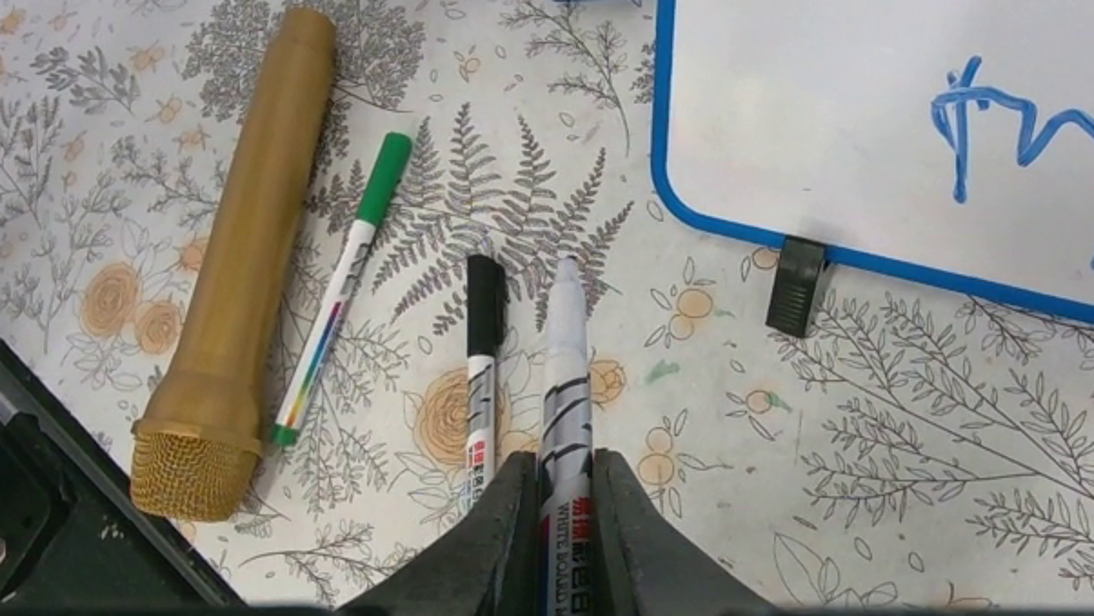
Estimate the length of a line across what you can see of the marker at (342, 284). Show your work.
Actual size ≈ 14.2 cm
Endpoints: (280, 446), (401, 136)
Apparent size = sqrt((401 - 280)^2 + (446 - 136)^2) = 333 px
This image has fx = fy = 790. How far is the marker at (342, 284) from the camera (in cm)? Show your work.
Depth = focal length * actual size / apparent size = 790 * 14.2 / 333 = 33.7 cm
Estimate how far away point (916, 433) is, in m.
0.246
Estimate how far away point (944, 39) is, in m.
0.201
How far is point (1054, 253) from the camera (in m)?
0.215
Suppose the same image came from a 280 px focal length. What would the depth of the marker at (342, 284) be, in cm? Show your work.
Depth = focal length * actual size / apparent size = 280 * 14.2 / 333 = 11.9 cm
